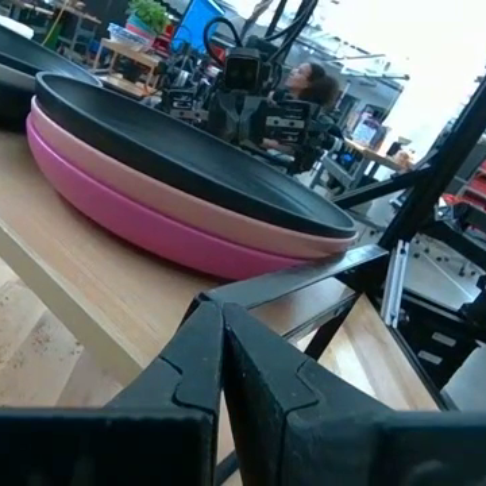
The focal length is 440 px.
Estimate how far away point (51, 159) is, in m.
0.202
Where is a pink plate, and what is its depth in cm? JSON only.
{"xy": [238, 228], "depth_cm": 18.8}
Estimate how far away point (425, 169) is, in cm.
71.9
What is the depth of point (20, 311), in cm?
37.7
